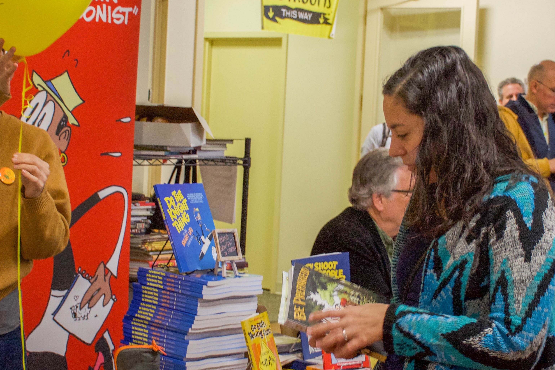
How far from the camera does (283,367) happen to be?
240 cm

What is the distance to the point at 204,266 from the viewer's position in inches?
85.9

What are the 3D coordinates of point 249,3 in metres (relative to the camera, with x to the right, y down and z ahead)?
(-0.25, -1.63, 7.51)

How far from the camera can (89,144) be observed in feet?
9.74

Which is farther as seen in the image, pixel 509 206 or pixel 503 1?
pixel 503 1

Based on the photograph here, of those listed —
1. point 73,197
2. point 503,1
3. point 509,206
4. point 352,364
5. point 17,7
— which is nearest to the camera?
point 509,206

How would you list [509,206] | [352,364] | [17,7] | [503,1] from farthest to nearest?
1. [503,1]
2. [352,364]
3. [17,7]
4. [509,206]

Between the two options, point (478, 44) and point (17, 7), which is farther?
point (478, 44)

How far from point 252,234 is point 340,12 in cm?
216

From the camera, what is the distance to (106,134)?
3003 millimetres

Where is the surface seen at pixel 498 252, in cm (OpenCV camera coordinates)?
(36, 11, 133)

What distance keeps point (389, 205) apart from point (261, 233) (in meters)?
4.68

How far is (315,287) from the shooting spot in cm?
156

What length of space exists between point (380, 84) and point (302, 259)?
202 inches

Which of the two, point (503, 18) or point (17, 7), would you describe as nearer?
point (17, 7)

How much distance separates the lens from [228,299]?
2.11 m

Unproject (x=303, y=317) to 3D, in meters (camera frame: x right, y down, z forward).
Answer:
(0.06, 0.29, 1.85)

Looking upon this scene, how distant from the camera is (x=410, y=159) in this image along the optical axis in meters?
1.51

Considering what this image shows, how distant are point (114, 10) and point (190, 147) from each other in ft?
1.90

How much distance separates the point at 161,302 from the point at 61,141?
991 millimetres

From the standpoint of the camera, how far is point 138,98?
13.9 feet

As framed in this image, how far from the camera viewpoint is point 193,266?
2.15 metres

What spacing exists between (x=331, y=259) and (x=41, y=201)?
93cm
